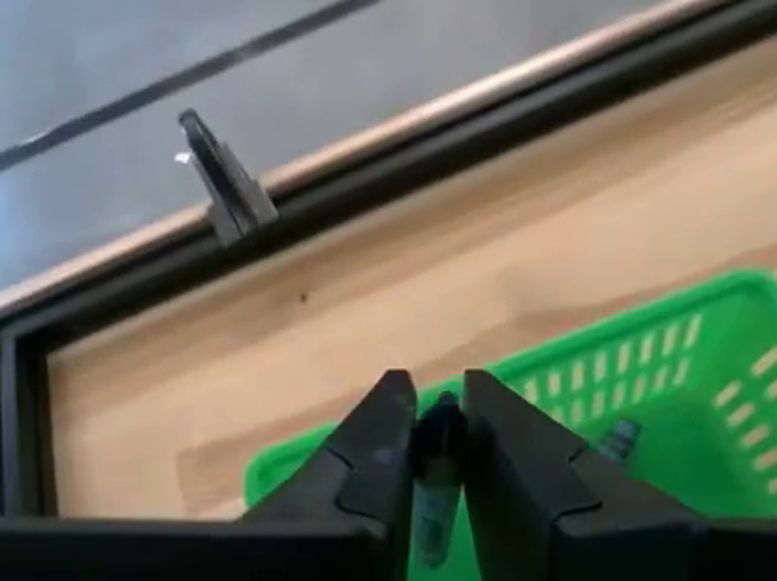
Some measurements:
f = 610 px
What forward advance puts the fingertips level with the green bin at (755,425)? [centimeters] About 5.9 cm.
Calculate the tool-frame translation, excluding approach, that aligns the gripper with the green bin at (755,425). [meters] 0.100 m right, then 0.042 m down.
